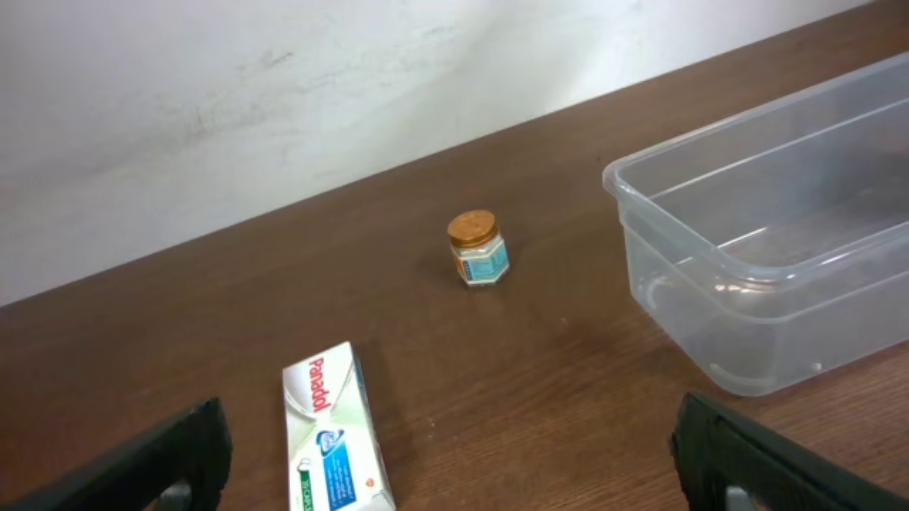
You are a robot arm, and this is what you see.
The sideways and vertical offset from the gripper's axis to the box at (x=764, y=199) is 0.222 meters to the right and 0.035 meters down.
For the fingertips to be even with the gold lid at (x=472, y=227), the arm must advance 0.270 meters.
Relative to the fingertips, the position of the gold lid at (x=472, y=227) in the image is higher.
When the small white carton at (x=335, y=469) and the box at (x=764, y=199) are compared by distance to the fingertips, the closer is the small white carton.
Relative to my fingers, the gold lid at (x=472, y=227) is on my right.
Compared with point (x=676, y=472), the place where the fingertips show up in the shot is higher.
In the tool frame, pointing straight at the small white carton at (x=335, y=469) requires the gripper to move down.
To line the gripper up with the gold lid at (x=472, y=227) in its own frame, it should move 0.013 meters to the right and 0.069 meters down.
